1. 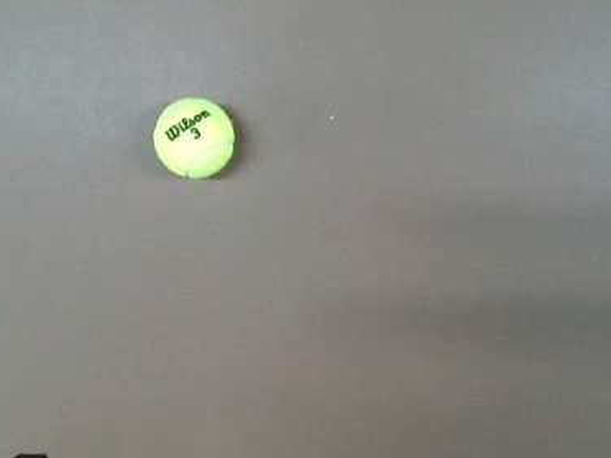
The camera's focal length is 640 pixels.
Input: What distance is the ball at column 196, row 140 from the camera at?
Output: 529 mm
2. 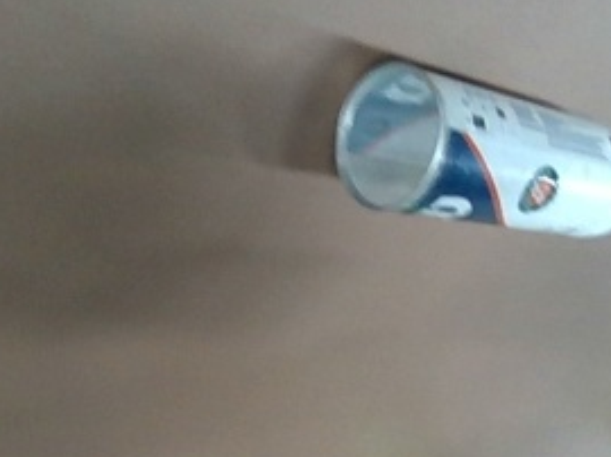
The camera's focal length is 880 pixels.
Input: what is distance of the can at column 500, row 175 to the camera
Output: 476 mm
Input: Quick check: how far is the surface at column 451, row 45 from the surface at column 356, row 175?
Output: 93 mm
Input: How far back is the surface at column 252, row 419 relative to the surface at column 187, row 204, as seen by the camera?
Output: 134 mm
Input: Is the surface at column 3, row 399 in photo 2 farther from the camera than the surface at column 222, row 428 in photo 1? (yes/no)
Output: no
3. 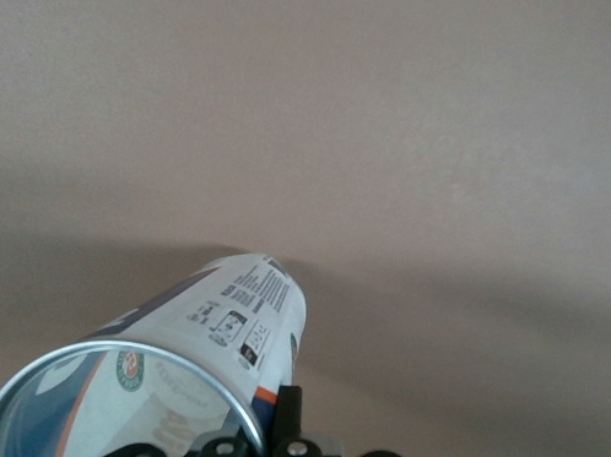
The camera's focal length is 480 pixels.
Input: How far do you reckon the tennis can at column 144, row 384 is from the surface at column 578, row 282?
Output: 336 mm
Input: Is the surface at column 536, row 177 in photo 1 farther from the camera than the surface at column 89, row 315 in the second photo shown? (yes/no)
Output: yes
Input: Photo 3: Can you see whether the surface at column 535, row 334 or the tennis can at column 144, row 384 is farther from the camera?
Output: the surface at column 535, row 334
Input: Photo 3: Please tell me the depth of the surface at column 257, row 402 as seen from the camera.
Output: 131 mm
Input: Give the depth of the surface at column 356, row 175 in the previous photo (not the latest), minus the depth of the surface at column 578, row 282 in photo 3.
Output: 120 mm
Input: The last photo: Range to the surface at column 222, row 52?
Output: 324 mm
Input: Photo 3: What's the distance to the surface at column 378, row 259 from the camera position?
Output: 353 mm
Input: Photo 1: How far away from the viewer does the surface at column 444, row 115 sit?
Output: 585 mm
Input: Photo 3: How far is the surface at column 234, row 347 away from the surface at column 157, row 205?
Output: 214 mm
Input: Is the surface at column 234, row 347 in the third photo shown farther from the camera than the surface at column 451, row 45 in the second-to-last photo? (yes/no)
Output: no
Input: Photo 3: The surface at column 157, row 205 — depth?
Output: 333 mm
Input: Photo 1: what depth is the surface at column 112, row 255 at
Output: 601 mm
